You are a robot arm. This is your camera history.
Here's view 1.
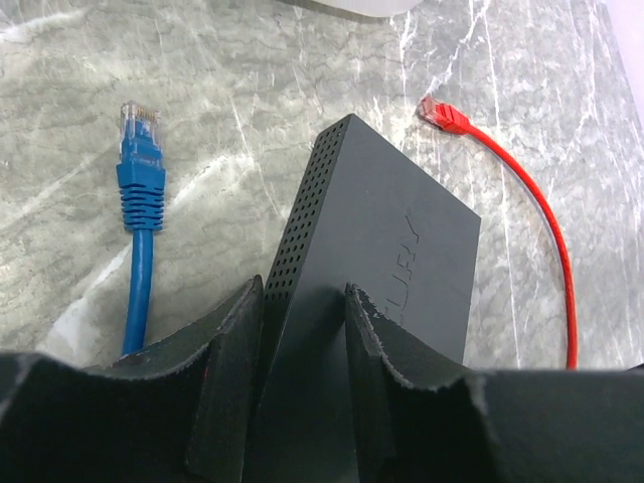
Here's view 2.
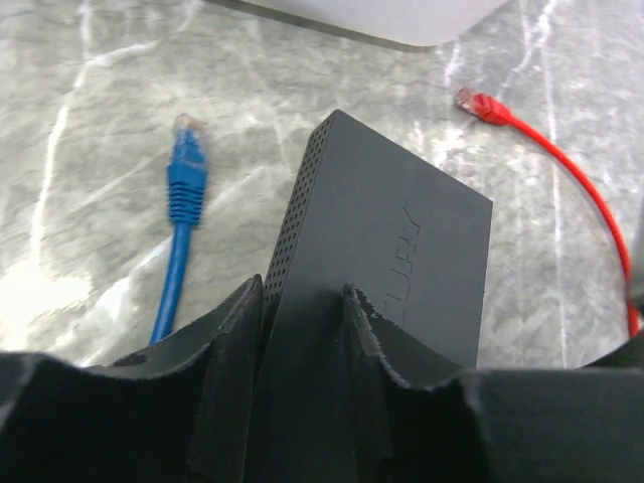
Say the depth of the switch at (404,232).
The camera is 172 millimeters from the switch at (404,232).
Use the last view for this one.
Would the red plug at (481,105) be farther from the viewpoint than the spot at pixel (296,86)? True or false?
true
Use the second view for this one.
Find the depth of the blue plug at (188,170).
The camera is 149 millimeters from the blue plug at (188,170).
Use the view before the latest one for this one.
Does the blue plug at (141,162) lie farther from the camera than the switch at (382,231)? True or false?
false
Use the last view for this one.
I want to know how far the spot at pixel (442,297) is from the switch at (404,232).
34 millimeters
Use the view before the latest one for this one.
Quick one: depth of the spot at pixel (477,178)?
The spot at pixel (477,178) sits about 269 millimeters away.
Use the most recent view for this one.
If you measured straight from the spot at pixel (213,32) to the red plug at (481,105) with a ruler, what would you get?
Looks like 169 millimeters.
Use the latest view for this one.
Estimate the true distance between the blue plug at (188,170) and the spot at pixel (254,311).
62 millimeters
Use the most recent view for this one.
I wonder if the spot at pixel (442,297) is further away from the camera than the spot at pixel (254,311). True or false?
true
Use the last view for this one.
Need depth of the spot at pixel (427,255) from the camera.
That's 176 millimeters.
